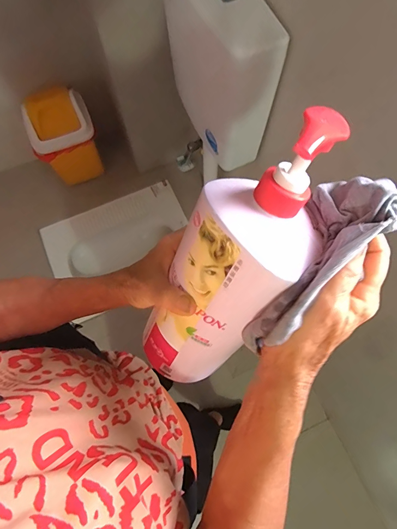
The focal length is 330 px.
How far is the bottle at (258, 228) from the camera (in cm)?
27.2
